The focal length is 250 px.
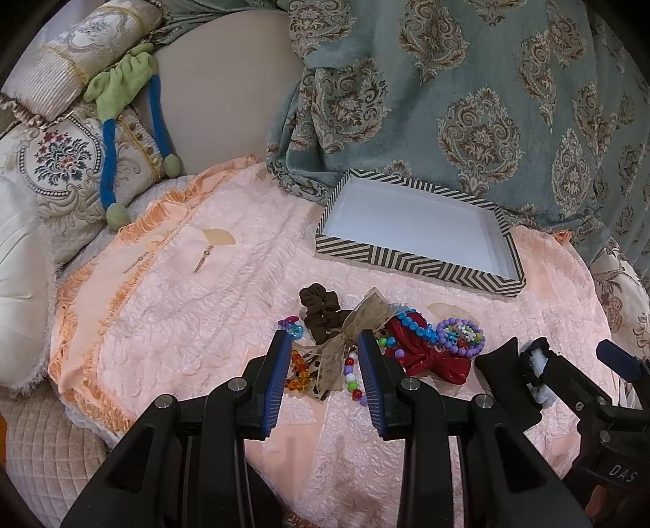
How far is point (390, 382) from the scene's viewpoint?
0.079 metres

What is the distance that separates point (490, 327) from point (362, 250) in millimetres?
206

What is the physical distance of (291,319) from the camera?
26.1 cm

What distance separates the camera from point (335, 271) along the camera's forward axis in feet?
1.103

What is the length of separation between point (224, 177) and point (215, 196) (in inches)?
3.83

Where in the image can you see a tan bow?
[354,333]

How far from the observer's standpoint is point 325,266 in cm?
34.2

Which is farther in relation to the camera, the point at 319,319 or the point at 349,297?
the point at 349,297

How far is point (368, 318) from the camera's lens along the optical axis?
0.779 feet

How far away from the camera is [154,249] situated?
0.346 meters

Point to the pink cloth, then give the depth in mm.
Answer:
(183,317), 260 mm

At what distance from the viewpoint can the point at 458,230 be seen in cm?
41.0

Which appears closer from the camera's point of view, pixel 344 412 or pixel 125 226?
pixel 344 412

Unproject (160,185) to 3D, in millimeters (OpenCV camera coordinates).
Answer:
(-489, -260, 592)

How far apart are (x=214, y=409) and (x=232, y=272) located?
0.288m

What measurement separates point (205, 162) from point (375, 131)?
50.8cm

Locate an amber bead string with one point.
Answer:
(299, 372)

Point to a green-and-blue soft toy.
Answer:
[122, 81]

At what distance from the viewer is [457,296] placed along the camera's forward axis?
31.3cm

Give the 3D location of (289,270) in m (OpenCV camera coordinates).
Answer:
(-0.047, -0.002, 0.328)

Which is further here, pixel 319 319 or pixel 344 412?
pixel 319 319
